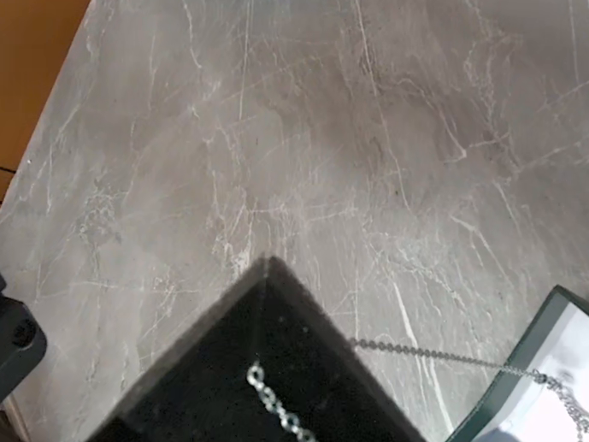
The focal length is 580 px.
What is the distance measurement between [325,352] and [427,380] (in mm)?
178

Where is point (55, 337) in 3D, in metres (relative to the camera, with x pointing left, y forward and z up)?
(0.184, 0.488, -0.089)

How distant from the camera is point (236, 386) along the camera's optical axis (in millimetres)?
90

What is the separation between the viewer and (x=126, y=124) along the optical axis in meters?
0.484

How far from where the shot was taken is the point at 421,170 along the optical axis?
27.8 centimetres

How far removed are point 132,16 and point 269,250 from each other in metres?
0.268

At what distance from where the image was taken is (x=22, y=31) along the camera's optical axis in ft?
2.019

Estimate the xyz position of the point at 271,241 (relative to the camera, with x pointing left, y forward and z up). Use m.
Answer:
(0.011, 0.341, -0.012)

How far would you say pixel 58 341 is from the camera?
19.07 inches

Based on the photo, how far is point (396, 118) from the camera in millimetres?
297

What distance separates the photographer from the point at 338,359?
87 millimetres

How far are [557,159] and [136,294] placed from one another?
0.987ft

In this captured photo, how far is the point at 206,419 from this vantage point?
0.298 ft

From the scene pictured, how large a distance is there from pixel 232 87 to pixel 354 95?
0.108m

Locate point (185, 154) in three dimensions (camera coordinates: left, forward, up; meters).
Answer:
(0.070, 0.418, 0.041)

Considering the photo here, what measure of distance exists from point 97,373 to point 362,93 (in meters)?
0.272

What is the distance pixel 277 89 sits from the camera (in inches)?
14.44
